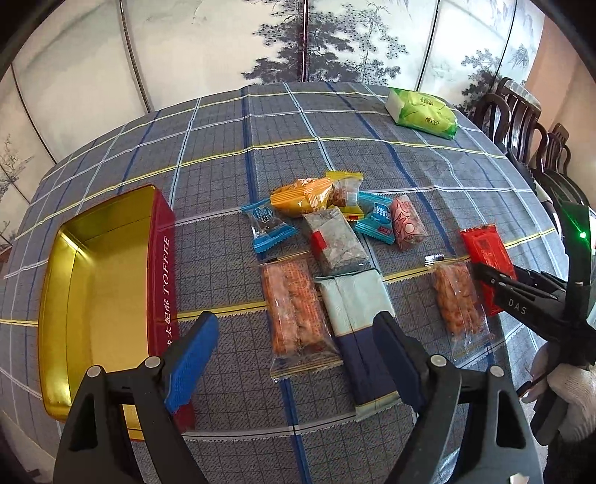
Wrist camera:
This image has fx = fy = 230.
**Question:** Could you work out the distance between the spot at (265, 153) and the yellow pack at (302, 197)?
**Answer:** approx. 12.8 cm

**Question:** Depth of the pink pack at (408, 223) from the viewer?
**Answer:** approx. 20.0 cm

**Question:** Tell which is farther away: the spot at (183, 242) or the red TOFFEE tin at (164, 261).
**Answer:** the spot at (183, 242)

